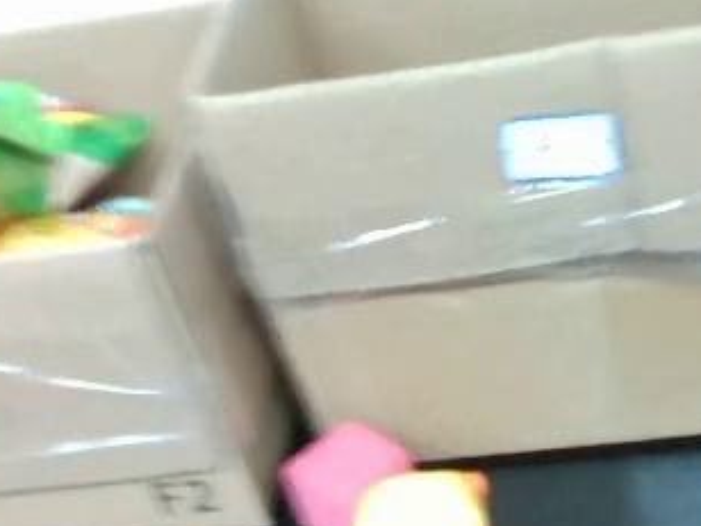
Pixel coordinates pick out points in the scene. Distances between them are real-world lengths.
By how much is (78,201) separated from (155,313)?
0.19 meters

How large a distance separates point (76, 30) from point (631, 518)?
35.2 cm

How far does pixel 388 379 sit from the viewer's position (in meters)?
0.56

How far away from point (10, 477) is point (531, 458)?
0.700ft

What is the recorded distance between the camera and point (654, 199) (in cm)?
47.9

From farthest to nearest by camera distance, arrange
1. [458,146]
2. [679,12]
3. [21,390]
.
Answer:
[679,12], [21,390], [458,146]

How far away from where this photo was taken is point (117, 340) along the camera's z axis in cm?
52.3

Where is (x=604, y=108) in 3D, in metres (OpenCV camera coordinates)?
(0.085, -0.052, 0.463)

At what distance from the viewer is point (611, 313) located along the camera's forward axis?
0.52m

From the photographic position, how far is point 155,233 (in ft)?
1.64

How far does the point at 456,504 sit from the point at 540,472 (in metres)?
0.06

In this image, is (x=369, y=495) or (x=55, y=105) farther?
(x=55, y=105)

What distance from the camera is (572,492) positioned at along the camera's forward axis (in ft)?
1.80

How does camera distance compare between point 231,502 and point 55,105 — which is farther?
point 55,105

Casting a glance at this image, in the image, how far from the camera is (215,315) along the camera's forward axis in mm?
537

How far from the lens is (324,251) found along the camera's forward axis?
1.695 ft

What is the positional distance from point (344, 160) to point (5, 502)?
0.21m

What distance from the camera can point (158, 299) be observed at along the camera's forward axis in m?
0.51

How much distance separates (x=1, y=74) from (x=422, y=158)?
0.963 ft

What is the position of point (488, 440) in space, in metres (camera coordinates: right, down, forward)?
(0.057, 0.074, 0.570)

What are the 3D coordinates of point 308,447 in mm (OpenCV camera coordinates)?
(-19, 82, 613)

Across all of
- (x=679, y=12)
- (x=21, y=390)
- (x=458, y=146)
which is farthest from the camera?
(x=679, y=12)

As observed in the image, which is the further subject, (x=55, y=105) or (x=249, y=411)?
(x=55, y=105)
